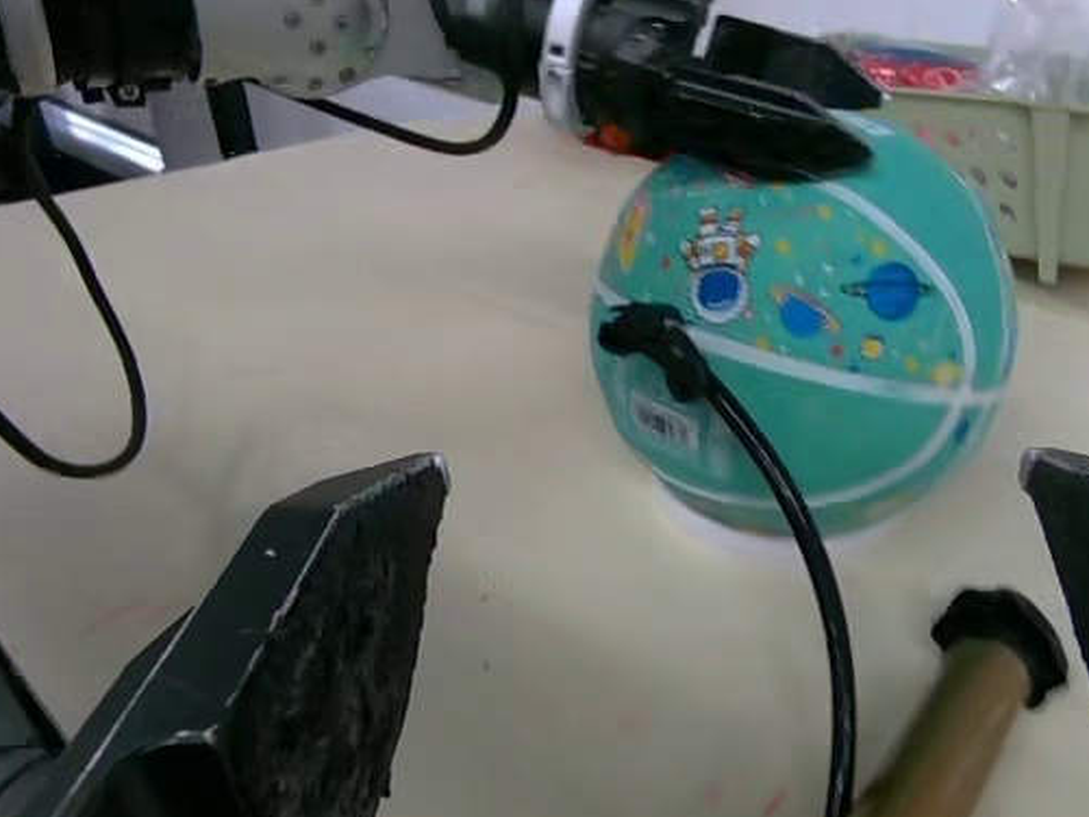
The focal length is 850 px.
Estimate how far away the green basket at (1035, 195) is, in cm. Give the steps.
Real span ≈ 11.6 cm
Edges: (1022, 101), (1047, 282)
Span in the image = sqrt((1047 - 1022)^2 + (282 - 101)^2) = 183 px
Depth = focal length * real span / span in the image = 850 * 11.6 / 183 = 53.9 cm
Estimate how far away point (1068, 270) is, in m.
0.574
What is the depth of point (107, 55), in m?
0.247
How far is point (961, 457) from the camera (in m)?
0.316
